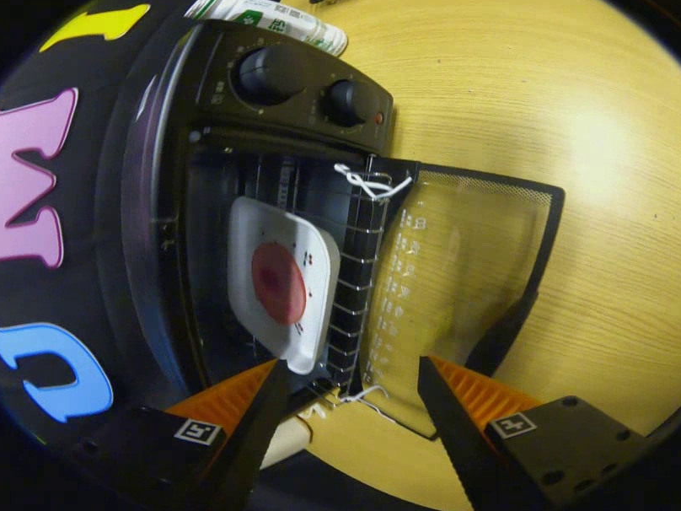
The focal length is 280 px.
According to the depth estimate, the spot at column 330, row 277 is 7.6 in from the camera.
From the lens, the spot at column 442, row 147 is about 8.1 in away.
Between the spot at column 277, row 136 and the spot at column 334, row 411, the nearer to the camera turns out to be the spot at column 277, row 136.
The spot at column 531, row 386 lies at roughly 7.3 in from the camera.
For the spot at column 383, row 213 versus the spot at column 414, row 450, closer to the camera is the spot at column 383, row 213.
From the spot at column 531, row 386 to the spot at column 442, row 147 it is 10.5 in.
